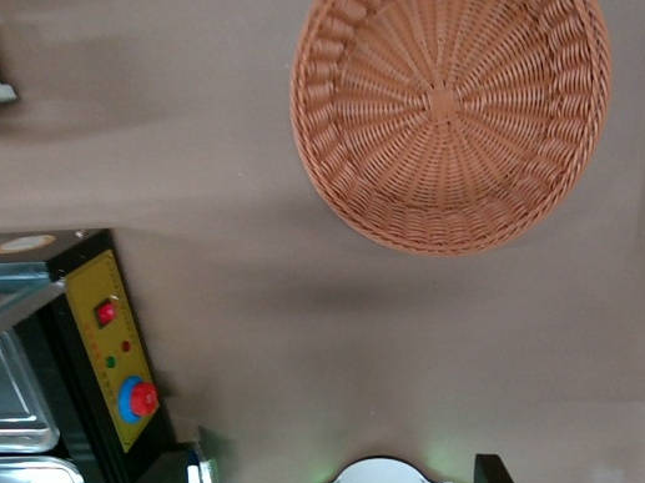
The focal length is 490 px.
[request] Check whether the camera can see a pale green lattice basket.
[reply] Nope
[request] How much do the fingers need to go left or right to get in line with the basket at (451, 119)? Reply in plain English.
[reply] Around 9.6 cm right.
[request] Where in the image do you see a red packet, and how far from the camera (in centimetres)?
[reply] This photo doesn't show any red packet.
